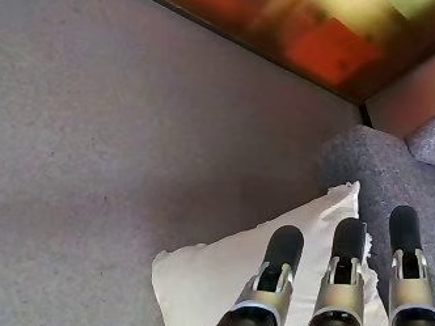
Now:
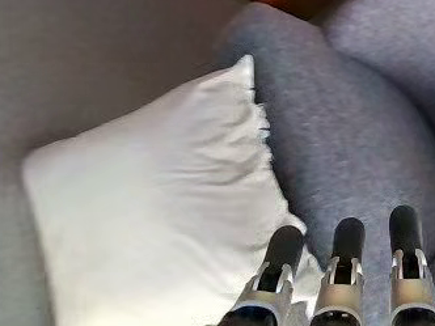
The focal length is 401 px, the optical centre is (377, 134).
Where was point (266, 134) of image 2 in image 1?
[368, 254]
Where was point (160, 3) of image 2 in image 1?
[247, 97]
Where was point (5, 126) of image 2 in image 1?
[135, 232]
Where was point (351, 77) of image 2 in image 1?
[430, 187]
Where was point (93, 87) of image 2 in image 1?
[199, 186]
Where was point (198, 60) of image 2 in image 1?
[277, 150]
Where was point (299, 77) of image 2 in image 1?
[395, 198]
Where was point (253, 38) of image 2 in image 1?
[356, 160]
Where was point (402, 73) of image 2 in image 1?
out of view
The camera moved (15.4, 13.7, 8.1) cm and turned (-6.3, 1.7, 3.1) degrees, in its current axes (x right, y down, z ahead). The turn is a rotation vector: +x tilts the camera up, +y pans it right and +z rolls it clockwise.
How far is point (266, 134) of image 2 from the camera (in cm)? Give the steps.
In image 1: (368, 254)
Lens distortion: small
Without the rotation = (368, 254) rotated by (6.3, -1.7, -3.1) degrees = (362, 208)
Parallax in x = 362 - 266 = 96 px
Pixels from centre = 362 - 377 = -15 px
Depth = (focal length * move right - pixels from centre * move ahead) / parallax = (401 * 15.4 - (-15) * 8.1) / 96 = (6175.4 - (-121.5)) / 96 = 6296.9 / 96 = 65.6 cm
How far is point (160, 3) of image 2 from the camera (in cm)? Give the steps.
In image 1: (247, 97)
Lens distortion: small
Without the rotation = (247, 97) rotated by (6.3, -1.7, -3.1) degrees = (228, 59)
Parallax in x = 228 - 160 = 68 px
Pixels from centre = 228 - 377 = -149 px
Depth = (focal length * move right - pixels from centre * move ahead) / parallax = (401 * 15.4 - (-149) * 8.1) / 68 = (6175.4 - (-1206.9)) / 68 = 7382.3 / 68 = 108.6 cm
